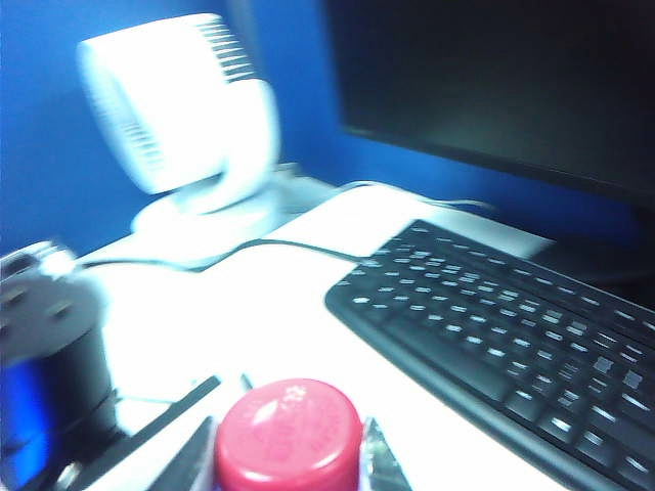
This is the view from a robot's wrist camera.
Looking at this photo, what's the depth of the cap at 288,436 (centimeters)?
8.9 centimeters or so.
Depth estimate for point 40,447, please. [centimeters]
Its depth is about 19.4 centimeters.
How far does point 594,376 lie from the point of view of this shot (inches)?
Maybe 12.6 inches.
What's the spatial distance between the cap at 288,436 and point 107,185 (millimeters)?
That's roughly 707 millimeters.
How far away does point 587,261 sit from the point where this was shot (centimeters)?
Its depth is about 44.3 centimeters.
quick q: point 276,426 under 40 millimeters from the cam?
No.
